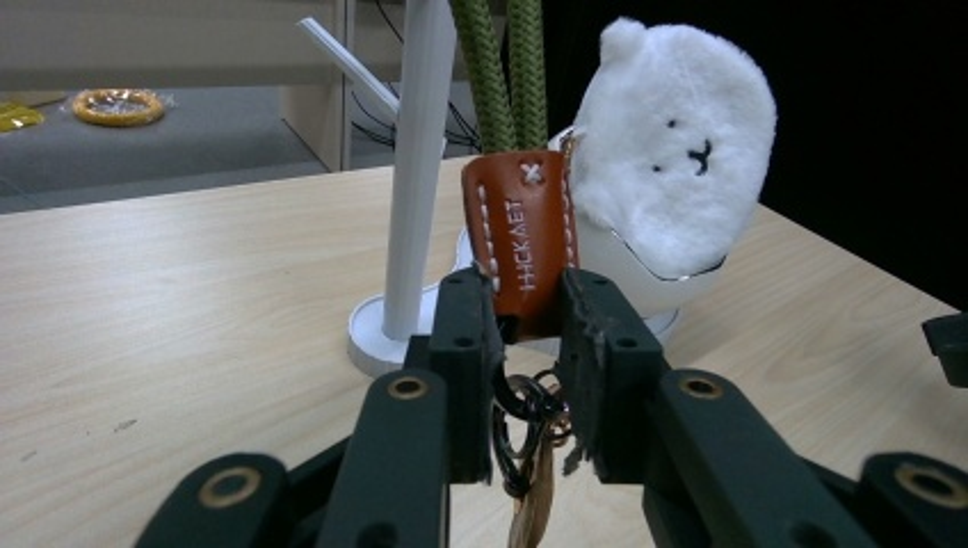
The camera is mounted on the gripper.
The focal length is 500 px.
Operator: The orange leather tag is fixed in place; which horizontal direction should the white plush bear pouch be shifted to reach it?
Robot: left
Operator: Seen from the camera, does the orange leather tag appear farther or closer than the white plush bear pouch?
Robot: closer
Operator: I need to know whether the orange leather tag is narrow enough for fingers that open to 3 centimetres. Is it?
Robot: yes
